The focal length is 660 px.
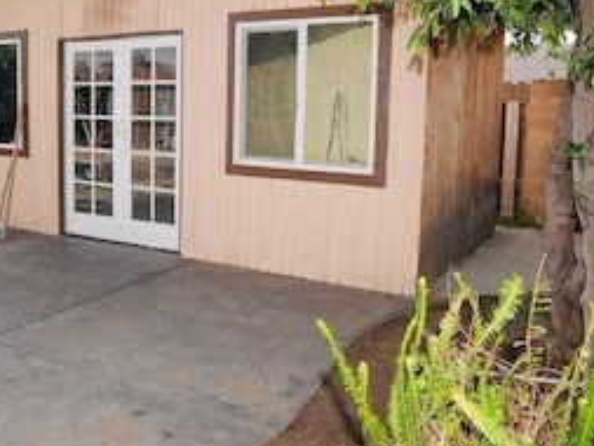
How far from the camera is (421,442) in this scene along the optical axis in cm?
182

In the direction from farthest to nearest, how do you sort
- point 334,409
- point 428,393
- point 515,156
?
point 515,156 > point 334,409 > point 428,393

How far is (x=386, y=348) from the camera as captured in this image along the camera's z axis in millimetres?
4553

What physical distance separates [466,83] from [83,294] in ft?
13.2

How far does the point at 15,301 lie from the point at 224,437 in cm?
254

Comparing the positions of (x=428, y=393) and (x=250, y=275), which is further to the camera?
(x=250, y=275)

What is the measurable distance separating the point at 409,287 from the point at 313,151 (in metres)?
1.39

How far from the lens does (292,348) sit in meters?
4.40

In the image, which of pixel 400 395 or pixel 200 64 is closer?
pixel 400 395

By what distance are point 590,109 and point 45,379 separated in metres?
3.11

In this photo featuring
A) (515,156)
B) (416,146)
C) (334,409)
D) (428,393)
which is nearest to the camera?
(428,393)

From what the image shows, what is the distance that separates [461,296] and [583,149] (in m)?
1.42

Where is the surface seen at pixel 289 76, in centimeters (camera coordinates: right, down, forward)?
(-9, -132, 586)

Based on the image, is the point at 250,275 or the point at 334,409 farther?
the point at 250,275

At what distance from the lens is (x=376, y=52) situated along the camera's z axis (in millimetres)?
5492

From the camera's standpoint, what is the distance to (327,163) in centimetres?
587

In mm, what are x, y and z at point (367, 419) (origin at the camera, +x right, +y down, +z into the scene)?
(162, 497, 1811)

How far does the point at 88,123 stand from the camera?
6.88m

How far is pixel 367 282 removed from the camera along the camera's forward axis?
19.1 ft

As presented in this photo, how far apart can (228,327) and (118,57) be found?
337 centimetres

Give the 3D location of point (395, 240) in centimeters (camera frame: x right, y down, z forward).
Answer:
(76, 12, 570)

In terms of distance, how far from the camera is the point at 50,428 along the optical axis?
3149mm

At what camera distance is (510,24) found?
3.14 metres
